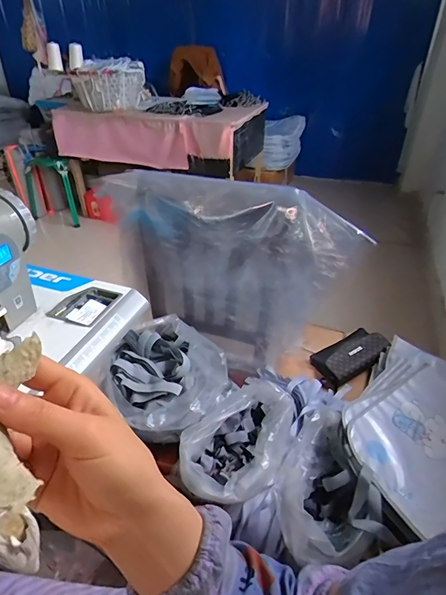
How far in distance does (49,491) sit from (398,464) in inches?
29.15

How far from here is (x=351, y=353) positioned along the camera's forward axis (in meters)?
1.142

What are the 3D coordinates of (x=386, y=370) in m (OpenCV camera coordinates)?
(0.420, 0.189, 1.038)

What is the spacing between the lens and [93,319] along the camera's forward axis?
2.403 feet

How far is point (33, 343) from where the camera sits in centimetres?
23.5

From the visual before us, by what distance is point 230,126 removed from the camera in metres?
2.217

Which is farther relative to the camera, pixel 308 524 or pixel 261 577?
pixel 308 524

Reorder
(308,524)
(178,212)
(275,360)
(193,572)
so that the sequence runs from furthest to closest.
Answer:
(275,360) > (178,212) > (308,524) > (193,572)

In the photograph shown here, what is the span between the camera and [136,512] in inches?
9.47

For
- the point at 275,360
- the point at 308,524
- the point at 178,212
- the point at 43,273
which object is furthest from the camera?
the point at 275,360

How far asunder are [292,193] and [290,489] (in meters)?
0.612

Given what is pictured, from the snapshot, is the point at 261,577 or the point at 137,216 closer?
the point at 261,577

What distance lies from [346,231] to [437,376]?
1.635 ft

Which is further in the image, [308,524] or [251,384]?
[251,384]

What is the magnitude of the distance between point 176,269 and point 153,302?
0.140 meters

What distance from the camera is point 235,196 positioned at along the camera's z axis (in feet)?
3.047

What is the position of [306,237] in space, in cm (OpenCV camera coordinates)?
(18.1, -13.0, 87.7)

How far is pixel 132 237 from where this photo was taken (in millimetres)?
1050

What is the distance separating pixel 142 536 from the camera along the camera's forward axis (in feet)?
0.818

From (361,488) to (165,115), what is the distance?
2.177 m

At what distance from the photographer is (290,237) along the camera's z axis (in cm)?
90.0

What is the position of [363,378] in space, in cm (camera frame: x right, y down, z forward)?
(38.5, 22.1, 110.0)

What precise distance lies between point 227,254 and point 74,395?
2.504ft
